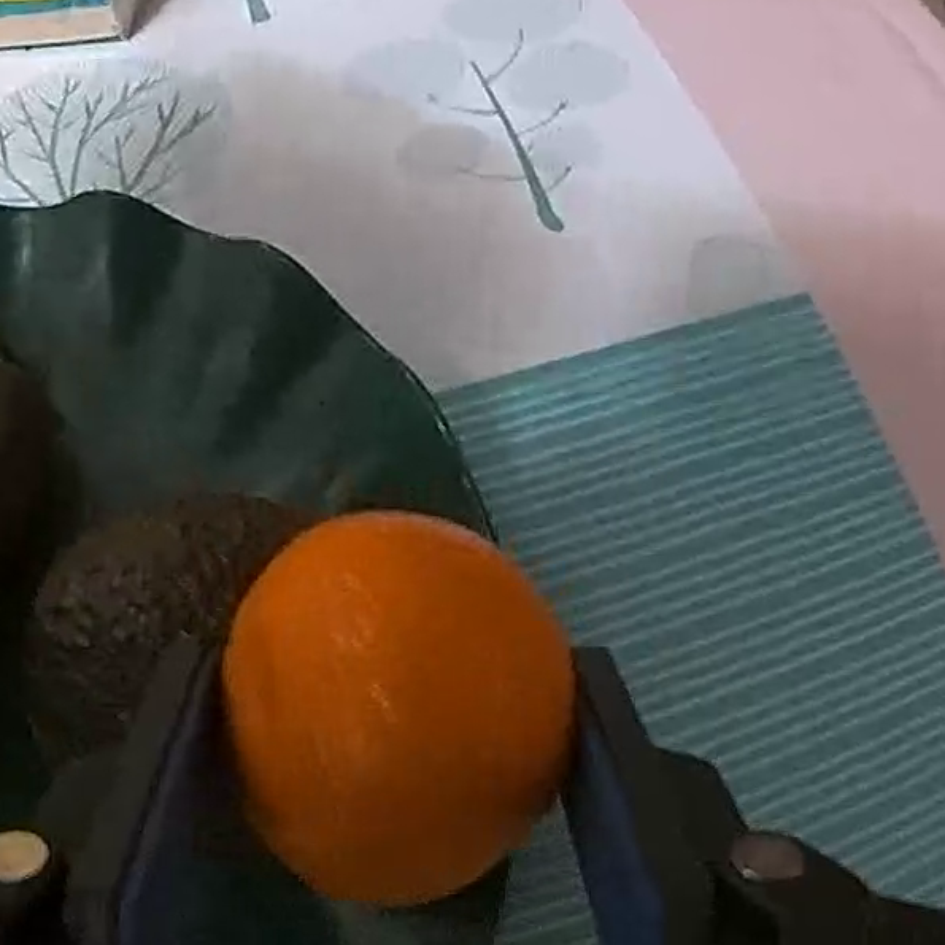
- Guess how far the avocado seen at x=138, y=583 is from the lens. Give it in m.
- The avocado seen at x=138, y=583 sits about 0.139 m away.
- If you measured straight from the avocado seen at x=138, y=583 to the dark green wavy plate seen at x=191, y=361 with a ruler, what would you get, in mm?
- About 79 mm, straight-line.
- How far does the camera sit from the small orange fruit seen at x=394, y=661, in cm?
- 9.7 cm from the camera.
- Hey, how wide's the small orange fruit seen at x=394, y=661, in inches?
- Somewhere near 1.5 in.
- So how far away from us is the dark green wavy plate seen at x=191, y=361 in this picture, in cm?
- Somewhere near 20.8 cm.
